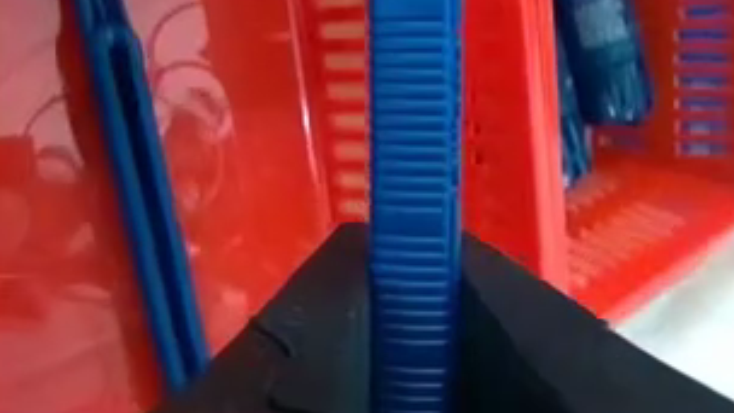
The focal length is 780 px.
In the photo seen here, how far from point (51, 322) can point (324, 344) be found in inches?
3.59

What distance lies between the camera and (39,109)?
0.137 m

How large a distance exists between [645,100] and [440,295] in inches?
6.75

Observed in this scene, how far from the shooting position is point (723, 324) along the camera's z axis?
377 mm

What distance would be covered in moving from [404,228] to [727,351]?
13.61 inches

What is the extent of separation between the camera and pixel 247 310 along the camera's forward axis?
177 millimetres

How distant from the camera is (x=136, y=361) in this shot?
15.9cm

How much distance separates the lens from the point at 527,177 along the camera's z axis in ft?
0.526

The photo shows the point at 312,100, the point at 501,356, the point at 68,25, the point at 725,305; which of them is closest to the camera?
the point at 501,356

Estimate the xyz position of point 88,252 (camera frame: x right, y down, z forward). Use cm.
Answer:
(-5.3, 0.9, 14.8)

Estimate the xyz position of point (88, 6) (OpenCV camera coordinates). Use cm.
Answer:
(-5.2, -3.7, 13.9)

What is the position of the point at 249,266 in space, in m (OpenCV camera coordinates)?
(-0.026, 0.013, 0.176)

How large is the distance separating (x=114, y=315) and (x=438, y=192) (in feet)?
0.302

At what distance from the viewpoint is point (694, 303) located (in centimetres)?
35.0

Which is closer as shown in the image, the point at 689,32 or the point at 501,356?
the point at 501,356

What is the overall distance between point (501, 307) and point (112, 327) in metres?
0.097

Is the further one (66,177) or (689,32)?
(689,32)

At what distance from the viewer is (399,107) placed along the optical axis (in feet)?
0.278

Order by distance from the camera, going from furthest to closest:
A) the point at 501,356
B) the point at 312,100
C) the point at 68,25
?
the point at 312,100
the point at 68,25
the point at 501,356

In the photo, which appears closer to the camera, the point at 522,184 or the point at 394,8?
the point at 394,8

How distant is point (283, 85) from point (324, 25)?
0.017 meters

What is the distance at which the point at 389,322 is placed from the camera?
0.088m

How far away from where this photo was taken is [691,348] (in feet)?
1.162
